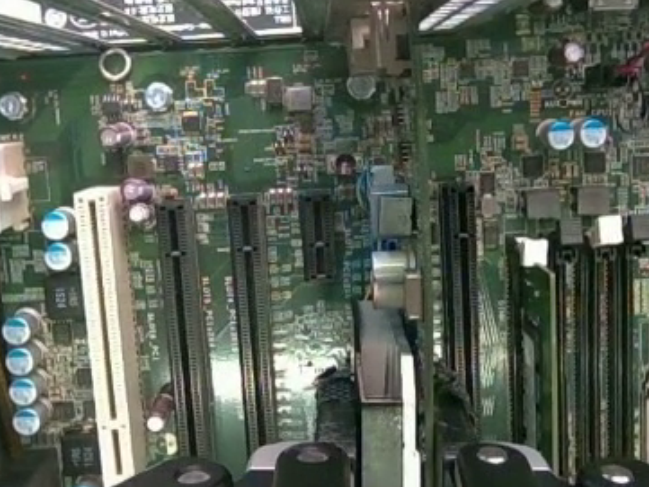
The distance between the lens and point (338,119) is 0.204 m.
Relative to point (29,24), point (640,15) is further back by 0.052 m.
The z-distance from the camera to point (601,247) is 0.194 m.
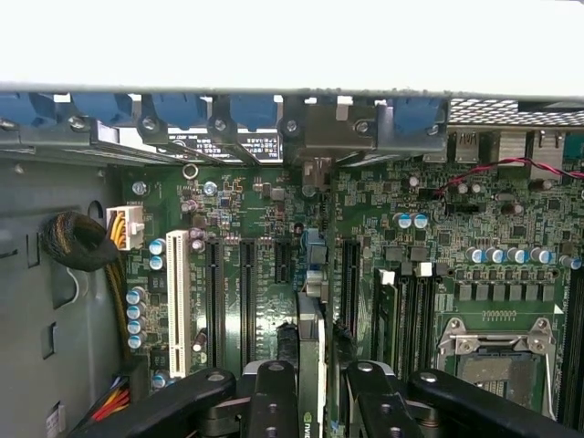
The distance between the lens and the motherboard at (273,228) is 0.215 m.
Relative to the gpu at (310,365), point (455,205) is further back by 0.076 m.
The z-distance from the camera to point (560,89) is 0.064 m.
